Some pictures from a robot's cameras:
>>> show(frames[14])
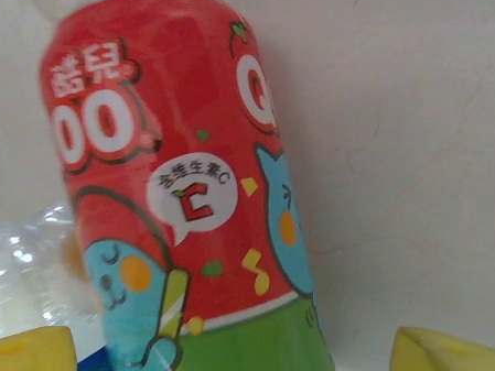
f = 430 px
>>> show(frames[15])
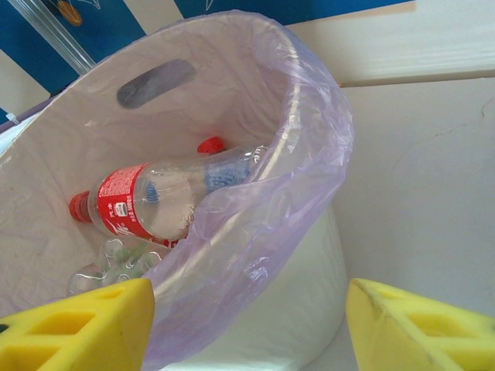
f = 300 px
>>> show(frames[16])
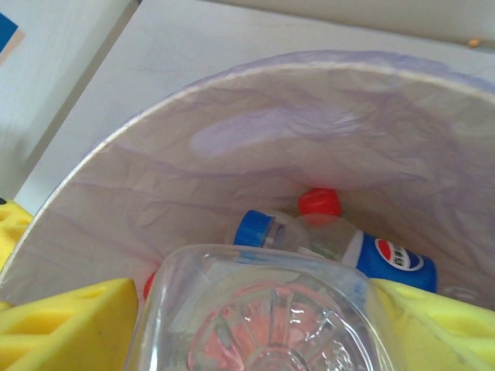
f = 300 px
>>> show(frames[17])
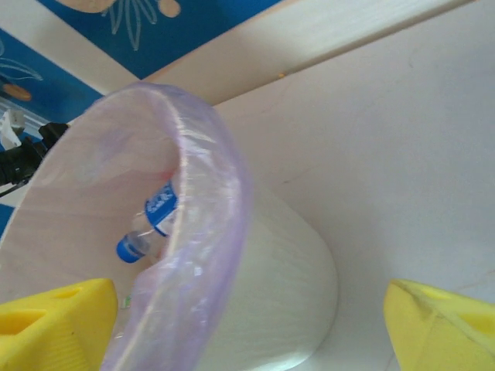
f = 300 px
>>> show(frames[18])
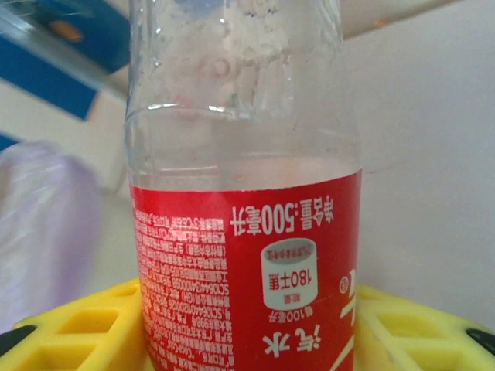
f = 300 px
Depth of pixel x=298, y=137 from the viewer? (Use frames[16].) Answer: 6.3 in
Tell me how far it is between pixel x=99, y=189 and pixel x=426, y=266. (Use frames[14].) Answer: 4.1 in
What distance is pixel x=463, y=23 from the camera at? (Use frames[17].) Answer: 16.8 in
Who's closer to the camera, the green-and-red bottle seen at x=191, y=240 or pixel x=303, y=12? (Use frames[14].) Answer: the green-and-red bottle seen at x=191, y=240
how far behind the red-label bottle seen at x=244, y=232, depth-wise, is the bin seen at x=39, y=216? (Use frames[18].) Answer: 5.5 in
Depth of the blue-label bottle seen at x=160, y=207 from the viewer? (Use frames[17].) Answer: 11.6 in
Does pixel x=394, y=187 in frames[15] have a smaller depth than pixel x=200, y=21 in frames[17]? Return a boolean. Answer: true
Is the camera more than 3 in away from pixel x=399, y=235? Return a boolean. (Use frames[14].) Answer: true
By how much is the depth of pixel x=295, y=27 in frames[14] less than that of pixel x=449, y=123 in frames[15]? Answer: 11.9 in
